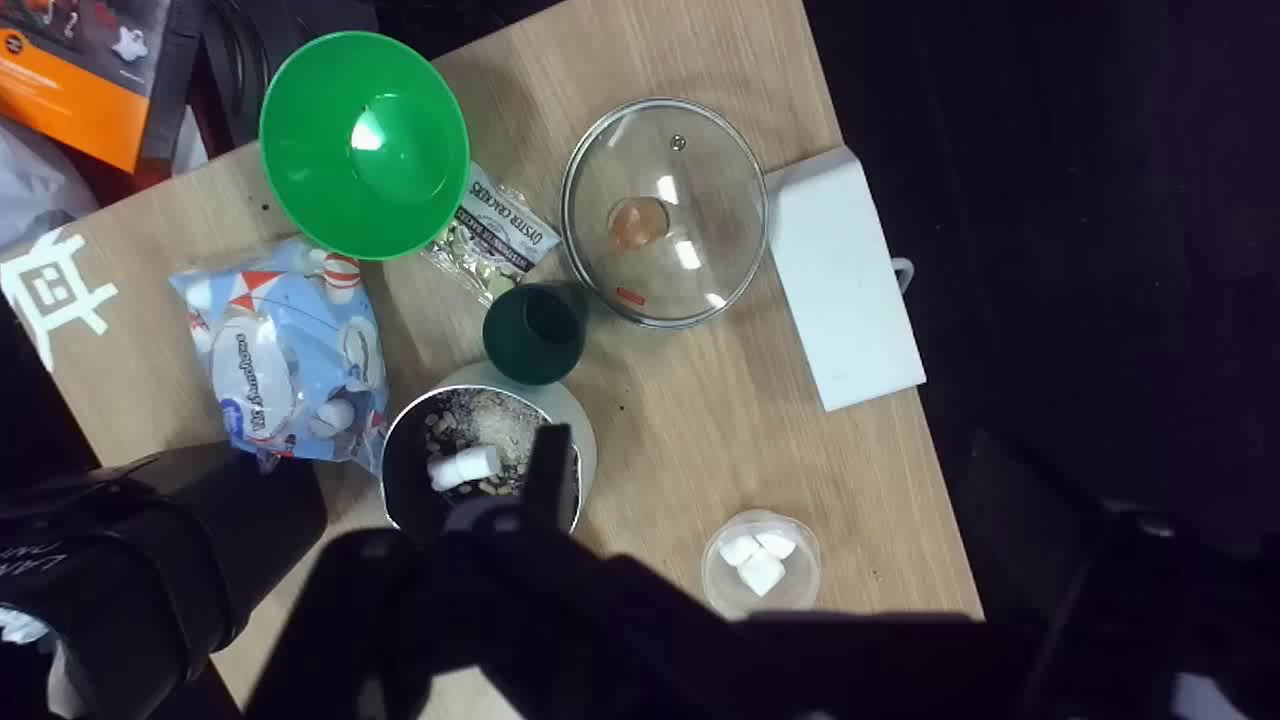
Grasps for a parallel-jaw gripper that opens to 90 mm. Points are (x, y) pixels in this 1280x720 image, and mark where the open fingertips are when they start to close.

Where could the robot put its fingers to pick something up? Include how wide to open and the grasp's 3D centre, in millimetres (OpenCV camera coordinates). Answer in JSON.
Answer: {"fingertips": [[499, 285], [583, 367]], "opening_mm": 90, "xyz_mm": [-76, -29, 566]}

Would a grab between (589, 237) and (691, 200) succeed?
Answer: Yes

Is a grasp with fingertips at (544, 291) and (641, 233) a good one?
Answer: No

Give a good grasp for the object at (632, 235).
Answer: [[615, 187], [666, 250]]

